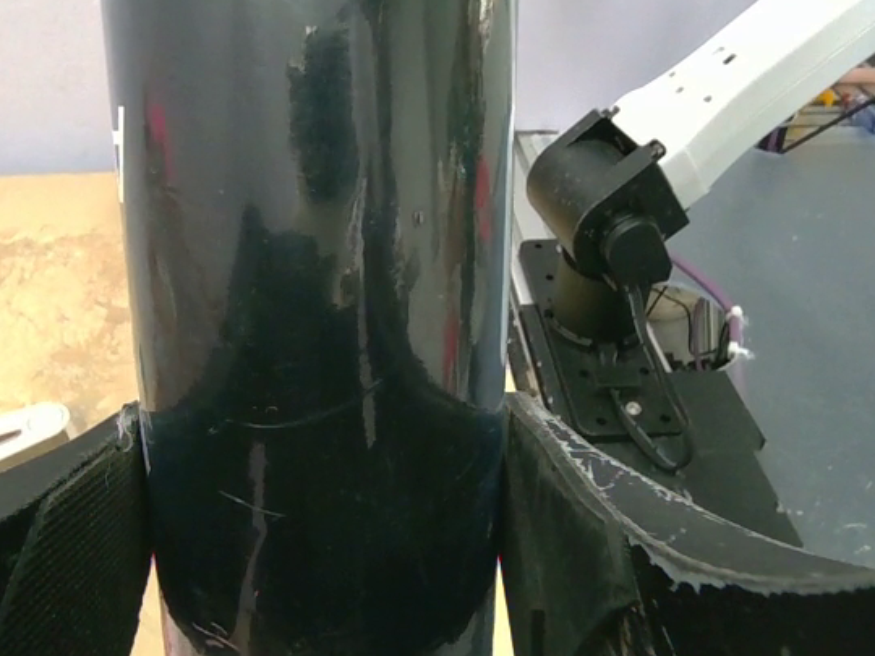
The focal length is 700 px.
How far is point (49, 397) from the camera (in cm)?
45.4
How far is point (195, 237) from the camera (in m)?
0.092
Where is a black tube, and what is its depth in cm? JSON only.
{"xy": [313, 10], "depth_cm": 8.1}
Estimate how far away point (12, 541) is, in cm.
8.0
